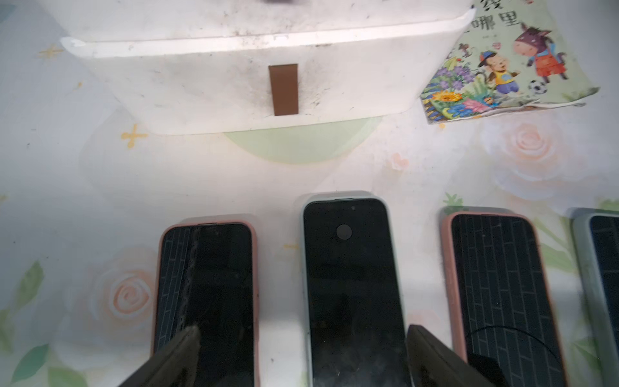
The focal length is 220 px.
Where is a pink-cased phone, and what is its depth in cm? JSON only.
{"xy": [229, 221], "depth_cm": 17.5}
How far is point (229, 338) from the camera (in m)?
0.154
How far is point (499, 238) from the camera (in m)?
0.177
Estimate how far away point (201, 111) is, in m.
0.177
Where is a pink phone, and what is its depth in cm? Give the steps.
Location: (504, 332)
Edges: (449, 306), (548, 294)
Span in pixels = √((548 - 449)² + (306 - 294)²) = 100 px
Actual span ≈ 7.7 cm
Distance from the camera = focal length · actual span / span in pixels = 220 · 7.7 / 100 = 16.9 cm
